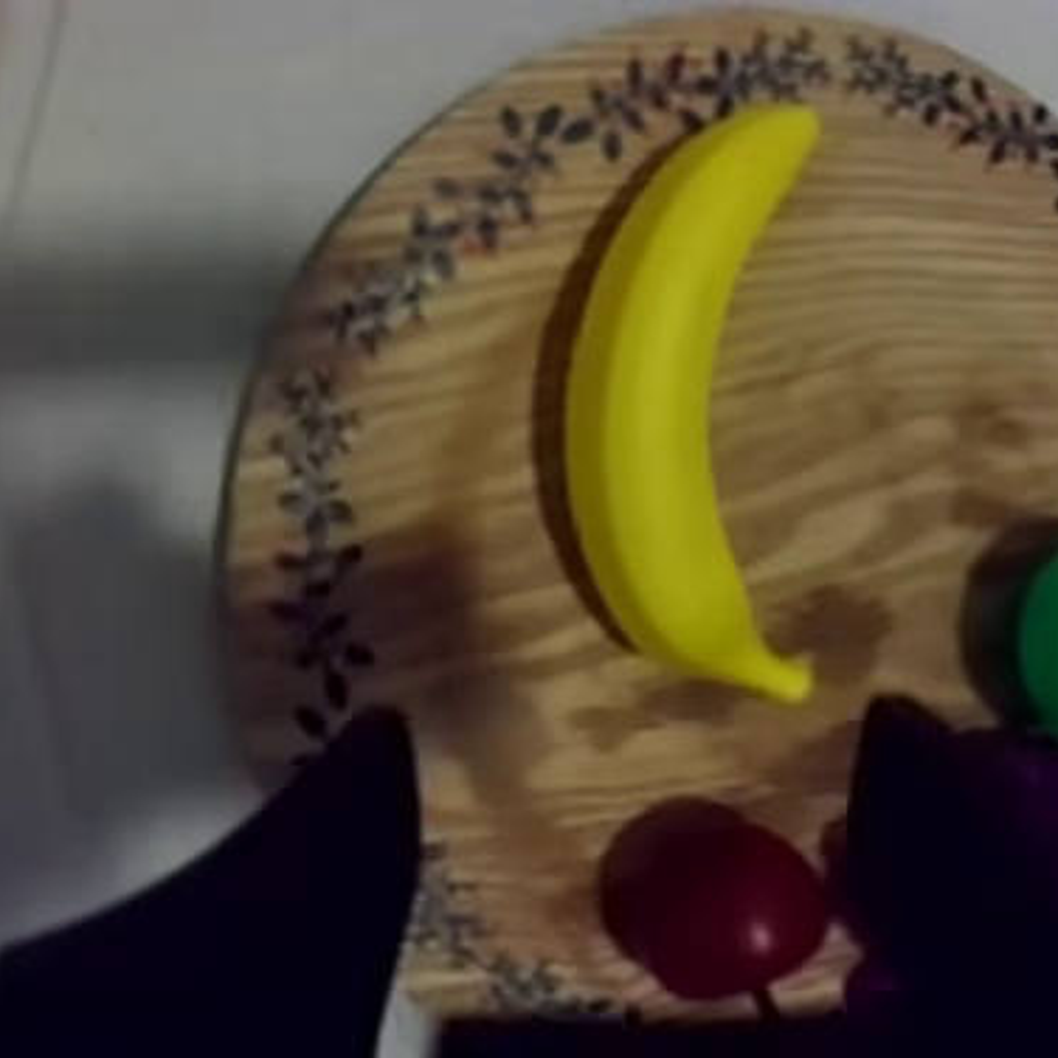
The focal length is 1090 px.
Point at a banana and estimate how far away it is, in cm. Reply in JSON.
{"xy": [645, 505], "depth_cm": 25.8}
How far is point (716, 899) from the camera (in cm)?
26.8
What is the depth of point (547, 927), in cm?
28.9
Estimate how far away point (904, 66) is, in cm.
30.3
